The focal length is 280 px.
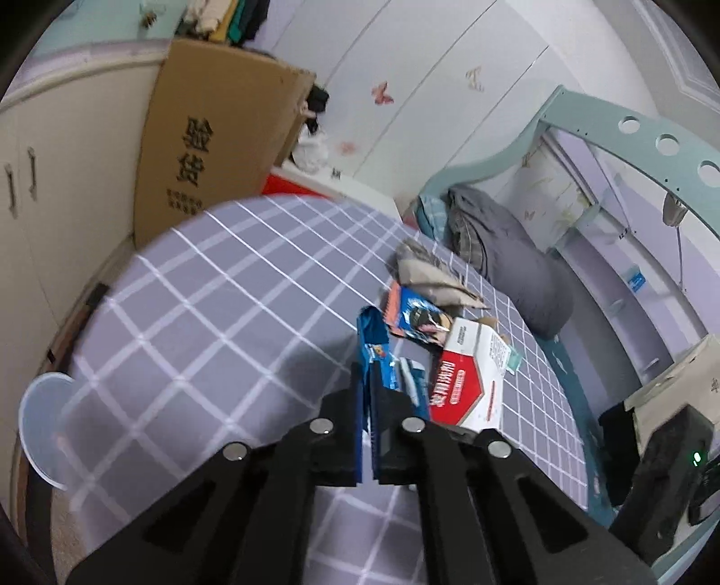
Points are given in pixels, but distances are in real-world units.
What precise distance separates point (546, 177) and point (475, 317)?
1.73 meters

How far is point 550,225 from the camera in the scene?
1.65 metres

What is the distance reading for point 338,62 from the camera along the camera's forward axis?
0.98 metres

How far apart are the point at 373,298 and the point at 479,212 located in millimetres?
1235

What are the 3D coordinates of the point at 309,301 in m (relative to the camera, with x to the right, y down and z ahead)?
(-0.038, 0.000, 0.202)

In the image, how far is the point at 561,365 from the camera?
1283mm

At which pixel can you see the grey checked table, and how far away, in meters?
(203, 288), 0.157 meters

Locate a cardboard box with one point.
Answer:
(212,149)

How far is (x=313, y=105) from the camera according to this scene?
1010 mm

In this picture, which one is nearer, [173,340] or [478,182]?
[173,340]

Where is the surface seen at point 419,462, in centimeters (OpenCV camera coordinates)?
(1.6, 4.4, 6.6)

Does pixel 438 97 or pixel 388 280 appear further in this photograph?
pixel 438 97

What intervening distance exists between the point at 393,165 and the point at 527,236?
36.39 inches

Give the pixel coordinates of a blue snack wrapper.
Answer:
(375, 347)

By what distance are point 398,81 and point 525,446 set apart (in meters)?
1.52

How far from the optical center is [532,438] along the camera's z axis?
23.3 cm

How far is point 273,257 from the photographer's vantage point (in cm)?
21.2

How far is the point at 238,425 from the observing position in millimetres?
117

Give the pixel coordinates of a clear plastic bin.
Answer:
(38,428)

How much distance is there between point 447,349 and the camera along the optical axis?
0.732 ft

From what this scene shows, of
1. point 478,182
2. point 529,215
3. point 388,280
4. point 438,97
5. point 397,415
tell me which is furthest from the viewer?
point 529,215
